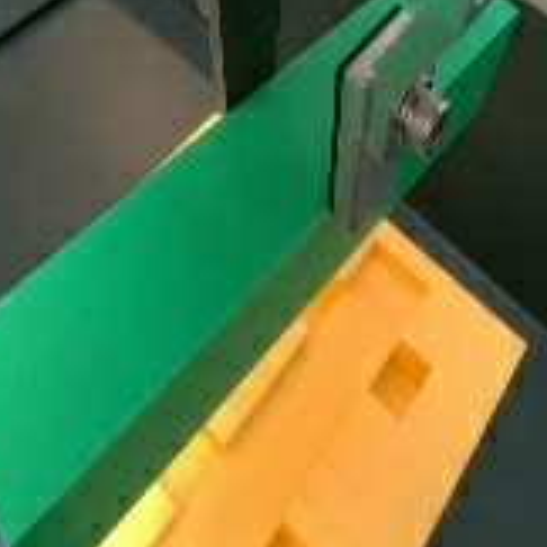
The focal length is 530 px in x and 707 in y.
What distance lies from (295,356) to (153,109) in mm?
227

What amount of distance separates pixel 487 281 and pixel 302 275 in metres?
0.286

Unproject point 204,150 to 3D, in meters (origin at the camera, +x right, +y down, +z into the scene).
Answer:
(-0.018, -0.024, 0.138)

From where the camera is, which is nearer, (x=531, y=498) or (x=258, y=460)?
(x=258, y=460)

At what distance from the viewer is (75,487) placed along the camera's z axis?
0.101m

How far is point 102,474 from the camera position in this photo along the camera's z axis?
0.107 metres

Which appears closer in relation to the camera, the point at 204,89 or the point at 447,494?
the point at 447,494

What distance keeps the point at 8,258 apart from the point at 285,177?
30.9cm

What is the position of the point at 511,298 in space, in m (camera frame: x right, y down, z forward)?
(0.172, 0.014, 0.380)

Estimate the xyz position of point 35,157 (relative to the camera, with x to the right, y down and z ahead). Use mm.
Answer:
(-190, -70, 417)

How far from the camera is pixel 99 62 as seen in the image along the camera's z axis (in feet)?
1.524

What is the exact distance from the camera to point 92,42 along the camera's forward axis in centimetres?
47.6

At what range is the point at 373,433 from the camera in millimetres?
280

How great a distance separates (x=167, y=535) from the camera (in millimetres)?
266

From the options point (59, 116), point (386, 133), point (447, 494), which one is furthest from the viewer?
point (59, 116)

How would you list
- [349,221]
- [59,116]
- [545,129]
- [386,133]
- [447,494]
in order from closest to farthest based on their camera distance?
[386,133] < [349,221] < [447,494] < [545,129] < [59,116]

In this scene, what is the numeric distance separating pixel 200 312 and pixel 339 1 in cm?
31.1

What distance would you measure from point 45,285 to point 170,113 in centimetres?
34.5

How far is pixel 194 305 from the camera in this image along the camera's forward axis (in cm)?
11.8

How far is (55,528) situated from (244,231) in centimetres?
6.3

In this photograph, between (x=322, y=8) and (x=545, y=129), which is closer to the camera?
(x=545, y=129)

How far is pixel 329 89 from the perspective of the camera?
0.503 feet

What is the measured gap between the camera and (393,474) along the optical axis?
271 millimetres
